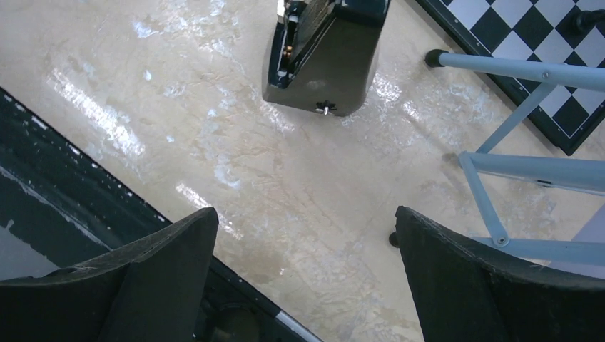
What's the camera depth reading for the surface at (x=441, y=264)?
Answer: Around 98 mm
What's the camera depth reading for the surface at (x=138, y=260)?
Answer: Around 81 mm
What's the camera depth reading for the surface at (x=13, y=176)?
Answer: Around 320 mm
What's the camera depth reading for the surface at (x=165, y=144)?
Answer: Around 339 mm
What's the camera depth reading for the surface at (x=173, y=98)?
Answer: Around 335 mm
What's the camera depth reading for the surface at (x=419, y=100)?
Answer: Around 362 mm
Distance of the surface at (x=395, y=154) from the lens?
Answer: Around 366 mm
